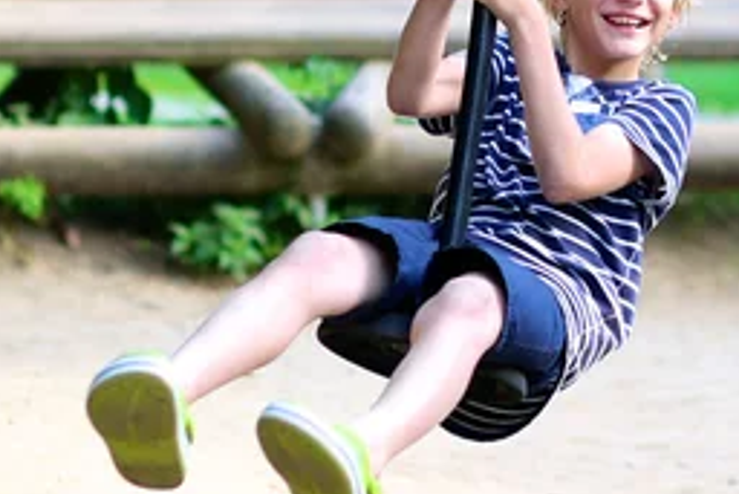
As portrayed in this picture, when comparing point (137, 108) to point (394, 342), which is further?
point (137, 108)

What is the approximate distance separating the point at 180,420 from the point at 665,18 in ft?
5.22

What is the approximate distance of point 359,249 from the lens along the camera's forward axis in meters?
7.52

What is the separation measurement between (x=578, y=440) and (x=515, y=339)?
573 centimetres

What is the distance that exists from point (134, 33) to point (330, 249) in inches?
288

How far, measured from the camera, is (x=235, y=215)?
15234 mm

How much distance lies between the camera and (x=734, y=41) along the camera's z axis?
48.8 feet

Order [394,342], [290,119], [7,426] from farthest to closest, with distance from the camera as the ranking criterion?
[290,119] → [7,426] → [394,342]

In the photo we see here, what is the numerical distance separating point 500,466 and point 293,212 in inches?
114

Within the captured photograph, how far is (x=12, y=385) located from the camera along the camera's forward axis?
12525 millimetres

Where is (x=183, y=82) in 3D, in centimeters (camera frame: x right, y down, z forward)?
(-92, -81, 2548)

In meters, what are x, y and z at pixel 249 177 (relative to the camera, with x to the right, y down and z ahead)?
(-0.34, -0.20, 14.64)

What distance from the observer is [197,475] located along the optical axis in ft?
36.9

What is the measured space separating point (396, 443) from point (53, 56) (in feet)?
25.7

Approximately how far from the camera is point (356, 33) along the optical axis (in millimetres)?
14705

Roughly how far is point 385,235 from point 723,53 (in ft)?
24.0

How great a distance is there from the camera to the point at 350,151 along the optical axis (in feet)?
47.5

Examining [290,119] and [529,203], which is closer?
[529,203]

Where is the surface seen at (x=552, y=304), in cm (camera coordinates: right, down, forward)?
(27, 8, 749)

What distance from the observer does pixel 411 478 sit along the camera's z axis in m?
11.9

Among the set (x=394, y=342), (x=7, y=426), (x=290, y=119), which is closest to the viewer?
(x=394, y=342)

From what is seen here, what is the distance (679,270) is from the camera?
16.2 meters
